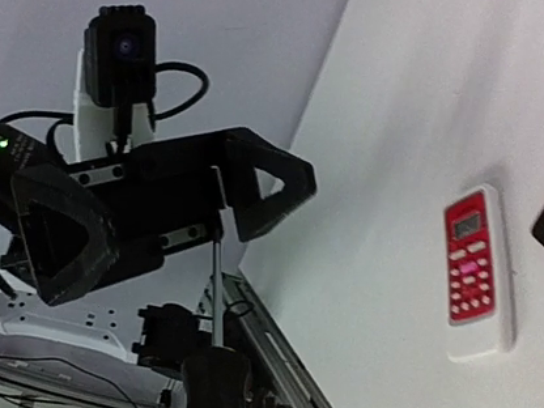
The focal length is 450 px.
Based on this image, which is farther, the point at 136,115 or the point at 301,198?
the point at 136,115

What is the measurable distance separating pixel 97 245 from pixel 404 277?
31.3cm

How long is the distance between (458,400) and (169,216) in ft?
0.812

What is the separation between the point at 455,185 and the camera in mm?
379

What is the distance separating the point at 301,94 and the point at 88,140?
0.540 metres

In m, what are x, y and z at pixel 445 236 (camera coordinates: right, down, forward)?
(0.151, 0.027, 0.371)

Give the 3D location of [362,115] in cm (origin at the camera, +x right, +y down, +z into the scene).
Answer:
(11.7, -11.1, 56.0)

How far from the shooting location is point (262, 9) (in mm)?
681

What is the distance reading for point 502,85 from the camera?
35.5 cm

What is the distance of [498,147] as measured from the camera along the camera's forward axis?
34.4 centimetres

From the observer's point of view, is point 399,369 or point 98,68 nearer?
point 98,68

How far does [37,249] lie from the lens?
18.6cm

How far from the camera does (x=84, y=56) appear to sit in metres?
0.216

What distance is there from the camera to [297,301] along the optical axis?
1.831 feet

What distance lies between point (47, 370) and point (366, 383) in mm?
598

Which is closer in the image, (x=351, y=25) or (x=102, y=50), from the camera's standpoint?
(x=102, y=50)

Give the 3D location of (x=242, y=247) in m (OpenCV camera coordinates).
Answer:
(-0.050, 0.075, 0.771)

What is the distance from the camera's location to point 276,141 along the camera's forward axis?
0.749 meters

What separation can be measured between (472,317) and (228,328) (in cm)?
42.4

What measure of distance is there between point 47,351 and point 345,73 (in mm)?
678

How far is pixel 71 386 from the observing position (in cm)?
72.2

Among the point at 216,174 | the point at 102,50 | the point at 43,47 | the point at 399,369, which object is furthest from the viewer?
the point at 43,47

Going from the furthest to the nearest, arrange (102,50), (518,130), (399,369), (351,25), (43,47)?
1. (351,25)
2. (43,47)
3. (399,369)
4. (518,130)
5. (102,50)
